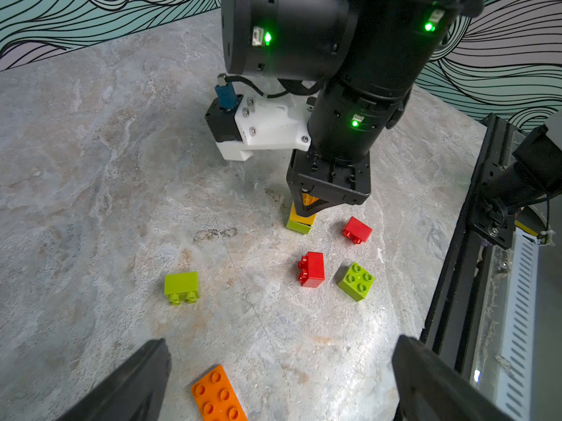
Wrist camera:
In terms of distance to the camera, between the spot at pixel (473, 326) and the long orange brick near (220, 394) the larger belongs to the spot at pixel (473, 326).
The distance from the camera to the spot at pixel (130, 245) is 27.8 cm.
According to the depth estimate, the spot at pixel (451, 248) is 36.8 cm from the camera.
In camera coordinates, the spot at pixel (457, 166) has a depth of 47.5 cm.
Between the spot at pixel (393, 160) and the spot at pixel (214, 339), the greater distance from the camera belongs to the spot at pixel (393, 160).
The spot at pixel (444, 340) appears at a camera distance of 29.1 cm.
